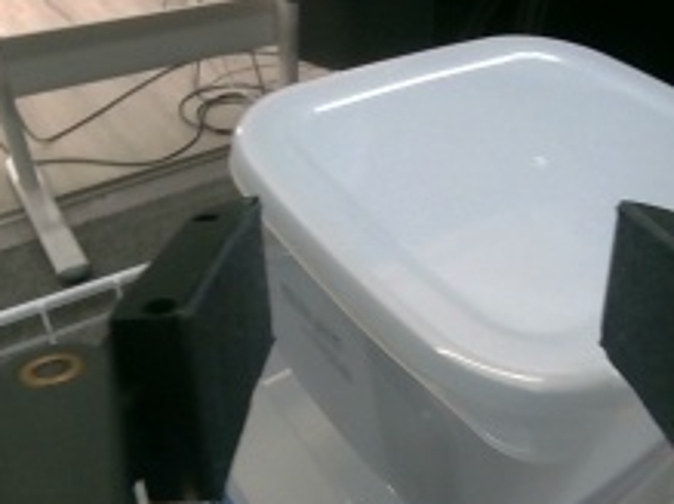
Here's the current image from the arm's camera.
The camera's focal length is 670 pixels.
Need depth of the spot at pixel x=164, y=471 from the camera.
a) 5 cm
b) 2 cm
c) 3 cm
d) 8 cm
d)
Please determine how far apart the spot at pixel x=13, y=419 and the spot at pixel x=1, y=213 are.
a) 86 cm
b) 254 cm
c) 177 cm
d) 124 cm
c)
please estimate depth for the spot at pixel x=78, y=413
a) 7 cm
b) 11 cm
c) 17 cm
a)
